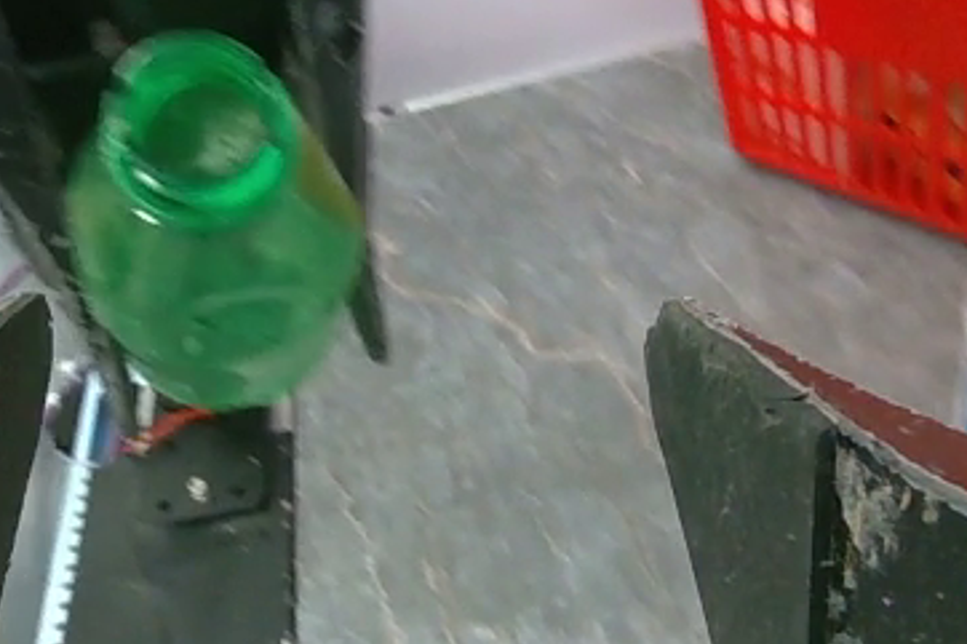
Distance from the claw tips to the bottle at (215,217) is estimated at 0.034 m.
